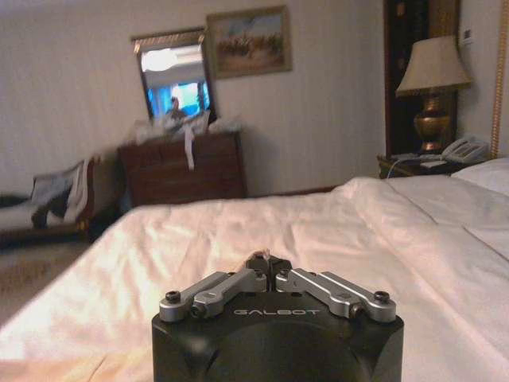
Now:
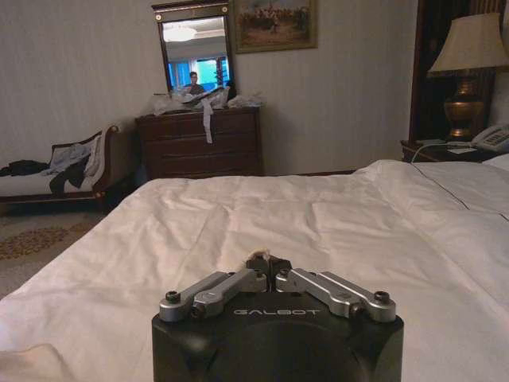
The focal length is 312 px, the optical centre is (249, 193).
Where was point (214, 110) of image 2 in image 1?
[195, 135]
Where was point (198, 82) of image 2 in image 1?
[179, 106]
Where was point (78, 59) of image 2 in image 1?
[58, 91]
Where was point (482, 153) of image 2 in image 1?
[451, 166]
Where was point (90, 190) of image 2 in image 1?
[73, 221]
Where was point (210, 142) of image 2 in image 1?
[192, 166]
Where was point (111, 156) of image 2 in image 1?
[94, 185]
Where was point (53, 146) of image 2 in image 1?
[34, 179]
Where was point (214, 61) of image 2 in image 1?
[195, 85]
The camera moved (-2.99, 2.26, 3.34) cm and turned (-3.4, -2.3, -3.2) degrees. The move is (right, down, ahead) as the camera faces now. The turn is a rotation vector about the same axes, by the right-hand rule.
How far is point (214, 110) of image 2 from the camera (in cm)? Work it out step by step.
In image 1: (195, 135)
Lens distortion: small
Corrected for the turn = (195, 135) rotated by (3.4, 2.3, 3.2) degrees = (211, 113)
Disparity in x = 211 - 214 = -3 px, too small to triangulate
Depth ≈ 290.2 cm
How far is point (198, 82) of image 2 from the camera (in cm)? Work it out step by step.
In image 1: (179, 106)
Lens distortion: small
Corrected for the turn = (179, 106) rotated by (3.4, 2.3, 3.2) degrees = (196, 83)
Disparity in x = 196 - 198 = -2 px, too small to triangulate
Depth ≈ 324.4 cm
